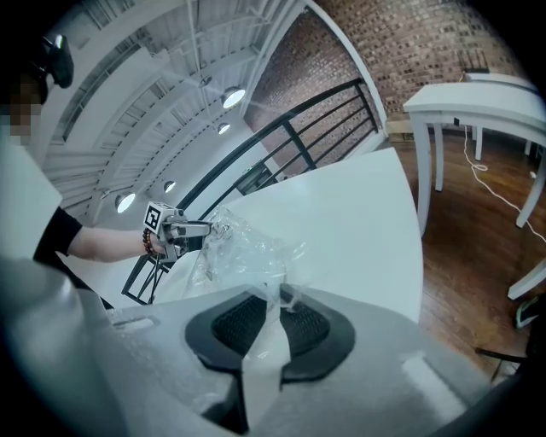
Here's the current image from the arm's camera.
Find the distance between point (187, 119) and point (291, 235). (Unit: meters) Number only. 4.991
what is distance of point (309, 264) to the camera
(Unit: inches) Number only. 5.2
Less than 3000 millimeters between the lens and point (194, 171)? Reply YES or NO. NO
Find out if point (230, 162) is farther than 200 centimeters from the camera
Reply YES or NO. NO
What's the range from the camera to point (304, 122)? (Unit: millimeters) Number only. 2798
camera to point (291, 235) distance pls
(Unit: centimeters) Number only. 18.5
